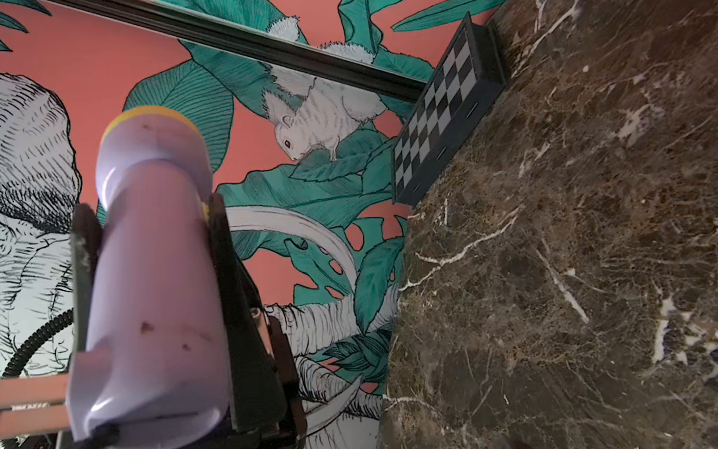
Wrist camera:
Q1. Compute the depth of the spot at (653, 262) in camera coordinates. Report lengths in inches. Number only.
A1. 11.8

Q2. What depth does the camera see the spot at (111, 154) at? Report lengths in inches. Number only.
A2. 5.4

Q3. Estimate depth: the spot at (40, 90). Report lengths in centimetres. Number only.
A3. 59.8

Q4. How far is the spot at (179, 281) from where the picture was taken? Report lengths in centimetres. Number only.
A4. 9.9

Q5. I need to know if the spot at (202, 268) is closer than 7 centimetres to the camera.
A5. No.

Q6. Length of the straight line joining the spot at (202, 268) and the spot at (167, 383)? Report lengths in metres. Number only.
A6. 0.036

